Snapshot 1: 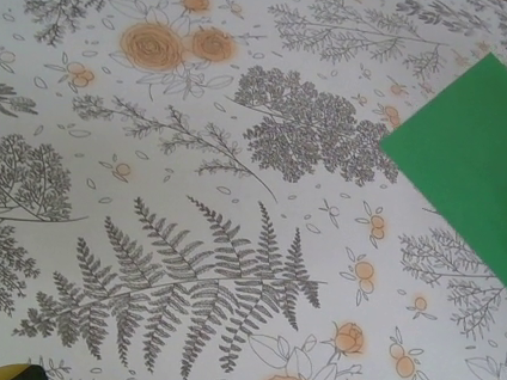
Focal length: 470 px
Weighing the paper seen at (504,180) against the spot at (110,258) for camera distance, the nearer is the spot at (110,258).
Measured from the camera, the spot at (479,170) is 35.8 cm away.
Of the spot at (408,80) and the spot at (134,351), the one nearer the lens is the spot at (134,351).
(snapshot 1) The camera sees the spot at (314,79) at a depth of 34.5 cm.
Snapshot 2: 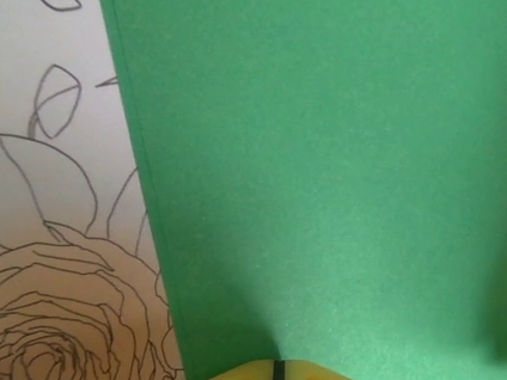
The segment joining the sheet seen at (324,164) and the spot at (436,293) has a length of 4.7 cm.
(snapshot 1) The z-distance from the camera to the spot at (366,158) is 32.8 cm.
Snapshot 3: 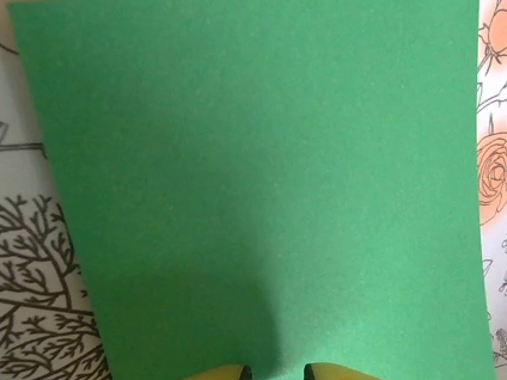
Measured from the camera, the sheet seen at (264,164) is 8.2 cm away.
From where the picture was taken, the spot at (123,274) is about 7.3 cm away.
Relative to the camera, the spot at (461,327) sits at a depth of 12.8 cm.
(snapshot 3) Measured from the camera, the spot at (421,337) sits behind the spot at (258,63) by 4.2 cm.
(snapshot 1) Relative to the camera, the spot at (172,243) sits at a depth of 25.7 cm.
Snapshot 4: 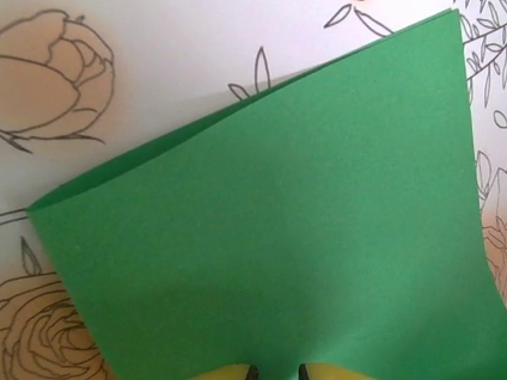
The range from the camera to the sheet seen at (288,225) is 8.9 cm.
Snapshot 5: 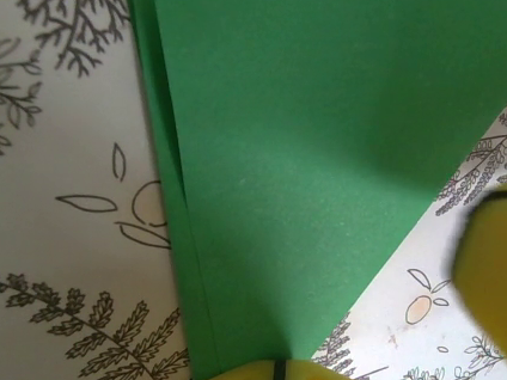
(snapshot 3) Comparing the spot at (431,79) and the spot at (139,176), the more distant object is the spot at (431,79).
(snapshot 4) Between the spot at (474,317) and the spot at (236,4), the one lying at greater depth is the spot at (474,317).
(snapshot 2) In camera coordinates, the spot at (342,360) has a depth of 10.0 cm.
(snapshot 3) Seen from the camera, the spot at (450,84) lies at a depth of 10.4 cm.
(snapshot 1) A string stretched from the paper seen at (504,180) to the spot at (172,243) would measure 26.7 cm.
